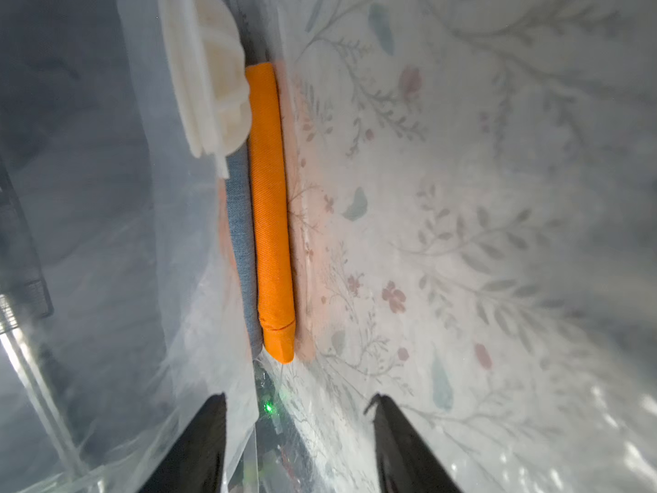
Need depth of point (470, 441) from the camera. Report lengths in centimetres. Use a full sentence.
Point (470, 441) lies at roughly 14 centimetres from the camera.

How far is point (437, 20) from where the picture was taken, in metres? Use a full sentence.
From the viewpoint of this photo, point (437, 20) is 0.10 metres away.

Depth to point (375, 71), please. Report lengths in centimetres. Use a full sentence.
The camera is separated from point (375, 71) by 13 centimetres.

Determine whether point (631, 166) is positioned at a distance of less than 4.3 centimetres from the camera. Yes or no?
no

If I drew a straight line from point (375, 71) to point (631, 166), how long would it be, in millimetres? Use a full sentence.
The distance separating point (375, 71) and point (631, 166) is roughly 89 millimetres.

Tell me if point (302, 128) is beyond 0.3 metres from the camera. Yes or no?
no

